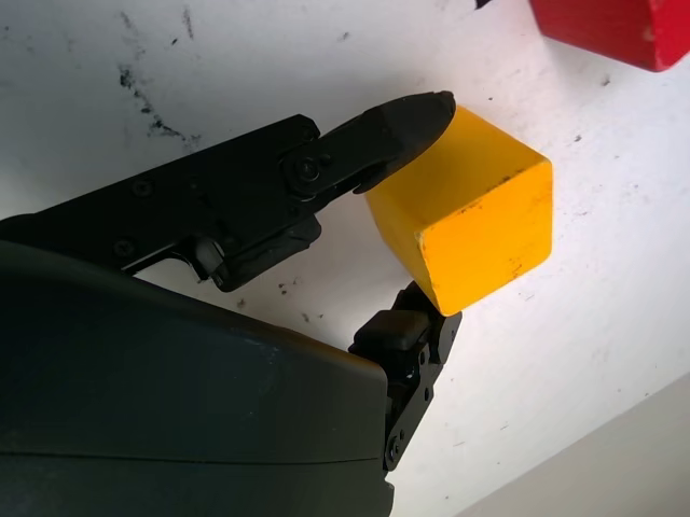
Q: Please compute the straight-line distance between the spot at (205,210) and the spot at (271,338). (in mm)
A: about 27mm
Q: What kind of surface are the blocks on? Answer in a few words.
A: A white surface with dark scuff marks
Q: What's the camera depth reading for the red block located at (609,26)? (in mm)
A: about 121mm
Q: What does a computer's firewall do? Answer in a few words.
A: Blocks unwanted network traffic
Q: From the yellow block located at (464,210), how far is the red block located at (609,26)? (in mm)
A: about 67mm
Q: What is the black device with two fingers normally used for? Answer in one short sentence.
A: It is used to grip and pick up objects.
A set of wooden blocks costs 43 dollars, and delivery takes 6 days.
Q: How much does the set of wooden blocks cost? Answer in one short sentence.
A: The set of wooden blocks costs 43 dollars.
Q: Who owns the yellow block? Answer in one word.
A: Unknown
